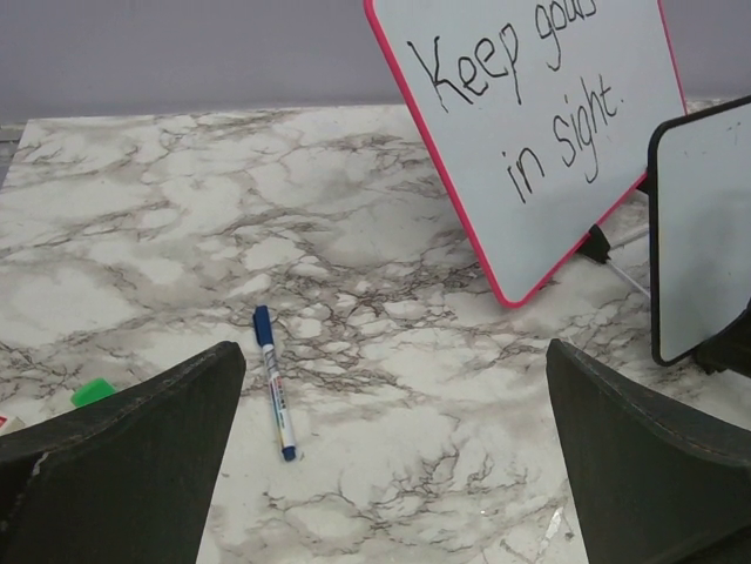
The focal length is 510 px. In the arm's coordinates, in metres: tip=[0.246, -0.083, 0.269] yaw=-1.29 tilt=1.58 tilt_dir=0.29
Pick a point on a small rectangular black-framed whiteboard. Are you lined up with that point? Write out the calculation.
Small rectangular black-framed whiteboard: at (725, 152)
Spot straight below the gripper: (360, 562)
Offset right in the image ≈ 0.266 m
Offset up in the image ≈ 0.262 m
Image right, in the arm's axes = (cos(yaw), sin(yaw)) = (cos(-1.29), sin(-1.29)) = (0.277, -0.961)
Image up, in the arm's axes = (-sin(yaw), cos(yaw)) = (0.961, 0.277)
Move = offset right × image right + offset up × image up = 0.266 × (0.277, -0.961) + 0.262 × (0.961, 0.277) = (0.325, -0.183) m
New position = tip + move = (0.246, -0.083) + (0.325, -0.183) = (0.571, -0.266) m
Distance to move = √(0.325² + (-0.183)²) = 0.373 m
Lined up (within 0.02 m)? 0.373 ≥ 0.02, so no
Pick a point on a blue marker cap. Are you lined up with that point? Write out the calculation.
Blue marker cap: at (262, 322)
Spot straight below the gripper: (360, 562)
Offset right in the image ≈ -0.099 m
Offset up in the image ≈ 0.184 m
Image right, in the arm's axes = (cos(yaw), sin(yaw)) = (cos(-1.29), sin(-1.29)) = (0.277, -0.961)
Image up, in the arm's axes = (-sin(yaw), cos(yaw)) = (0.961, 0.277)
Move = offset right × image right + offset up × image up = -0.099 × (0.277, -0.961) + 0.184 × (0.961, 0.277) = (0.149, 0.146) m
New position = tip + move = (0.246, -0.083) + (0.149, 0.146) = (0.395, 0.063) m
Distance to move = √(0.149² + 0.146²) = 0.209 m
Lined up (within 0.02 m)? 0.209 ≥ 0.02, so no
